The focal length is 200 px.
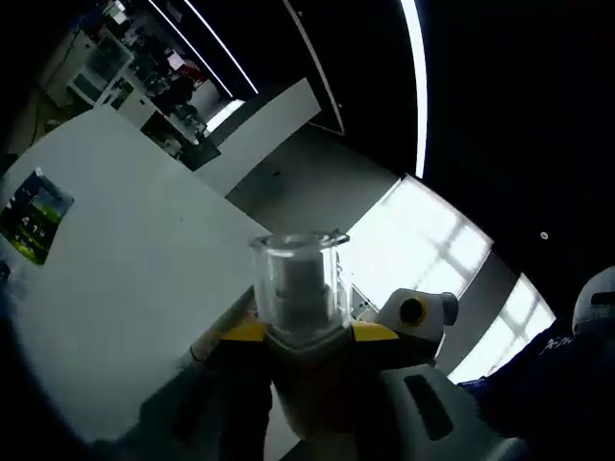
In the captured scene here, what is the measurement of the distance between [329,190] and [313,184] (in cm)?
30.9

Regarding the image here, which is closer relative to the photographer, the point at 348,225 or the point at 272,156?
the point at 348,225

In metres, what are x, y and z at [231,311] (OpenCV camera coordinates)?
(-0.082, 0.083, 0.186)

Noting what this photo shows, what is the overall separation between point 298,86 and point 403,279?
3210 mm

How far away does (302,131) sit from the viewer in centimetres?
408.3

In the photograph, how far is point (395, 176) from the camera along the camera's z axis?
9.791 feet

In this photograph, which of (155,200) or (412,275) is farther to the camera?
(412,275)

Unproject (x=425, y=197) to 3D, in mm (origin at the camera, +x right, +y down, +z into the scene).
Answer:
(1721, -505, 2682)

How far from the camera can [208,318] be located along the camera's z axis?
317 mm

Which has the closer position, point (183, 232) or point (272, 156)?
point (183, 232)

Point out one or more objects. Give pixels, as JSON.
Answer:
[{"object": "white table", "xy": [135, 279]}, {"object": "leaflet", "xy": [34, 217]}, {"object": "clear-capped bottle", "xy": [298, 283]}]

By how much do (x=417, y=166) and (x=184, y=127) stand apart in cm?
338.2

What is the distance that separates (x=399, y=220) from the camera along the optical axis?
8.816 feet

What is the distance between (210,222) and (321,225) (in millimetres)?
2389

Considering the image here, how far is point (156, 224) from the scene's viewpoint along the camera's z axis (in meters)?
0.374

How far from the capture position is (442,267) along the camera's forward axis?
88.27 inches

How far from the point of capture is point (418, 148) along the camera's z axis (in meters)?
2.079

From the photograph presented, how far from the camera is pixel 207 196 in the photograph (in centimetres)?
91.0
